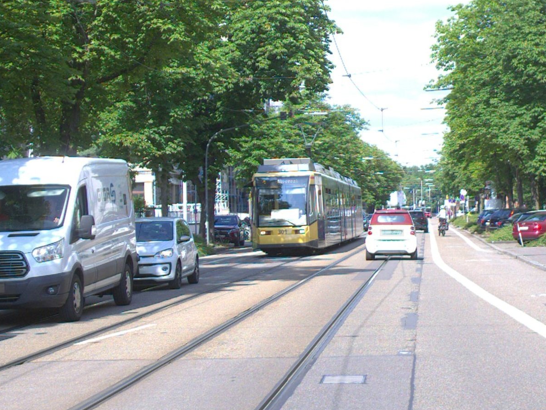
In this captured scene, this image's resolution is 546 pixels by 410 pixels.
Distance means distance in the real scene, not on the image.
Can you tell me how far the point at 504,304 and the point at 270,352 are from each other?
26.8 feet

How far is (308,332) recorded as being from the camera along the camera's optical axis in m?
19.2

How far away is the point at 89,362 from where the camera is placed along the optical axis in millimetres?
16112

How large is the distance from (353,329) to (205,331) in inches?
73.6

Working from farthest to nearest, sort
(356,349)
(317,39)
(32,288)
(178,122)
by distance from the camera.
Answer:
(317,39) → (178,122) → (32,288) → (356,349)

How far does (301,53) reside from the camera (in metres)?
77.2

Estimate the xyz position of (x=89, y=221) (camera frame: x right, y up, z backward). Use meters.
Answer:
(-2.70, -0.24, -23.03)

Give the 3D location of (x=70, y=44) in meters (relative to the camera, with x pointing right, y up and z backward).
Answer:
(-5.54, 4.37, -43.16)

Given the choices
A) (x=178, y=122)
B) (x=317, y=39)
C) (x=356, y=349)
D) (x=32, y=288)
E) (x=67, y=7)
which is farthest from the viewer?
(x=317, y=39)

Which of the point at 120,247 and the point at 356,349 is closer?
the point at 356,349

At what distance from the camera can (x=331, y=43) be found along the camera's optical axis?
71966 millimetres

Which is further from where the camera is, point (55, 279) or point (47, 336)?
point (55, 279)

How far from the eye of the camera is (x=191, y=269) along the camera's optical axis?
3184 cm

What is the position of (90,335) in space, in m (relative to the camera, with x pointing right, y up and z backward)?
(-2.30, -1.63, -19.69)

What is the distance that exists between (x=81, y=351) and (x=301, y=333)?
2.90 meters

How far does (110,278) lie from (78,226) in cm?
161

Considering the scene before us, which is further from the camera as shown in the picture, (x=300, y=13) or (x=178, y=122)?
(x=300, y=13)

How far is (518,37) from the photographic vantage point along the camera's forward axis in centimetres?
7128

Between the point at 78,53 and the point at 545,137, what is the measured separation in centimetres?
3342

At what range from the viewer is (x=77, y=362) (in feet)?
52.4

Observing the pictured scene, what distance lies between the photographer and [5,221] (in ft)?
79.1

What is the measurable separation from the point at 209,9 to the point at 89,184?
20.2 metres

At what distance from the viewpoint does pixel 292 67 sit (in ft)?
234
